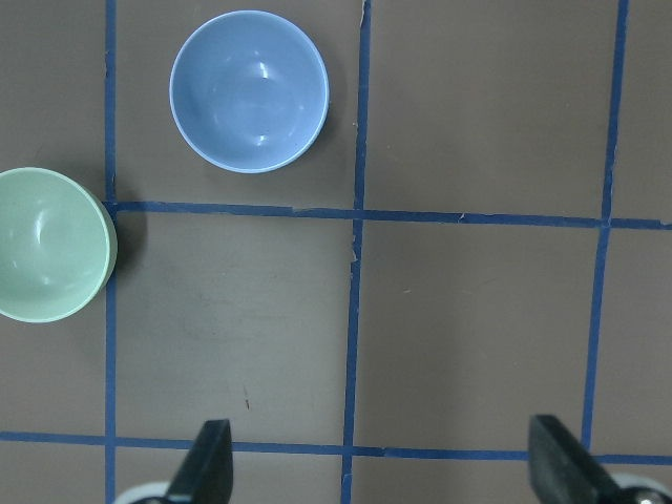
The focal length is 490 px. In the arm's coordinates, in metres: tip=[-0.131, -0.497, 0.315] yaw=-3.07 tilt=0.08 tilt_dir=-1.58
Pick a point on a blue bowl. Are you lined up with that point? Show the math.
Blue bowl: at (249, 90)
Where the gripper would land: (352, 301)
Gap right in the picture ≈ -0.093 m
Gap up in the picture ≈ 0.202 m
Picture right, in the arm's axes = (cos(yaw), sin(yaw)) = (cos(-3.07), sin(-3.07)) = (-0.997, -0.072)
Picture up, in the arm's axes = (-sin(yaw), cos(yaw)) = (0.072, -0.997)
Move = gap right × picture right + gap up × picture up = -0.093 × (-0.997, -0.072) + 0.202 × (0.072, -0.997) = (0.107, -0.195) m
New position = tip + move = (-0.131, -0.497) + (0.107, -0.195) = (-0.024, -0.692) m
Distance to move = √(0.107² + (-0.195)²) = 0.222 m
Lined up (within 0.02 m)? 0.222 ≥ 0.02, so no
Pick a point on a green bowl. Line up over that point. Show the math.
Green bowl: at (48, 244)
Where the gripper would land: (352, 301)
Gap right in the picture ≈ -0.292 m
Gap up in the picture ≈ 0.062 m
Picture right, in the arm's axes = (cos(yaw), sin(yaw)) = (cos(-3.07), sin(-3.07)) = (-0.997, -0.072)
Picture up, in the arm's axes = (-sin(yaw), cos(yaw)) = (0.072, -0.997)
Move = gap right × picture right + gap up × picture up = -0.292 × (-0.997, -0.072) + 0.062 × (0.072, -0.997) = (0.296, -0.041) m
New position = tip + move = (-0.131, -0.497) + (0.296, -0.041) = (0.165, -0.538) m
Distance to move = √(0.296² + (-0.041)²) = 0.299 m
Already lined up (within 0.02 m)? 0.299 ≥ 0.02, so no
